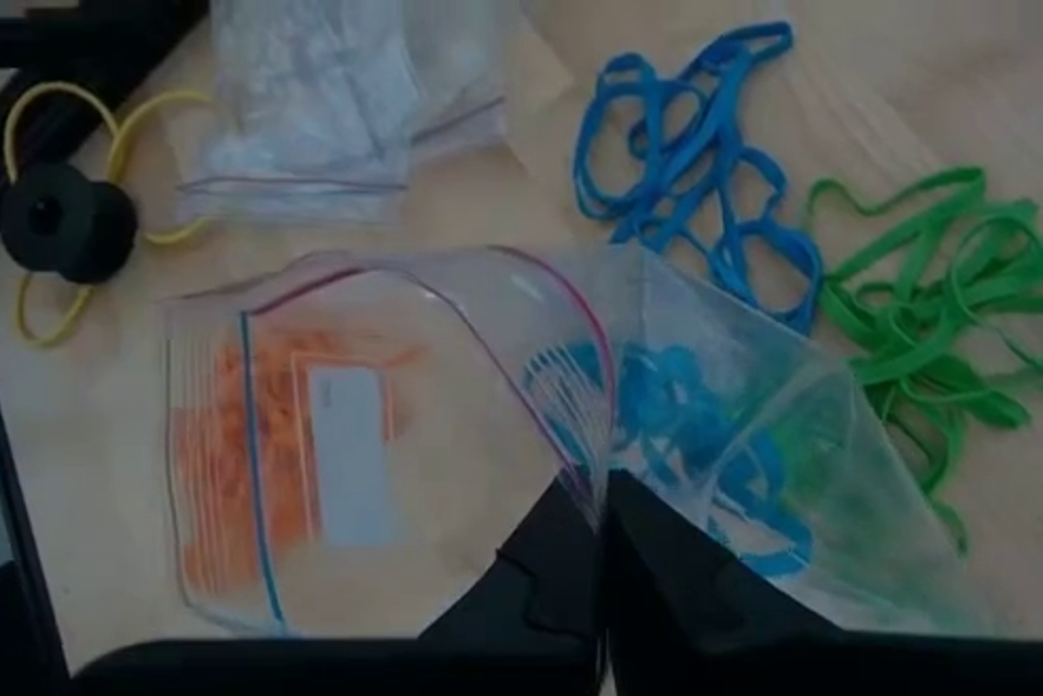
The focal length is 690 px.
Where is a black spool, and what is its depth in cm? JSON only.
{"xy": [68, 215], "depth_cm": 40.5}
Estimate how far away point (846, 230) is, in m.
0.266
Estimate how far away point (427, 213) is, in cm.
34.6
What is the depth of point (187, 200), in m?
0.414
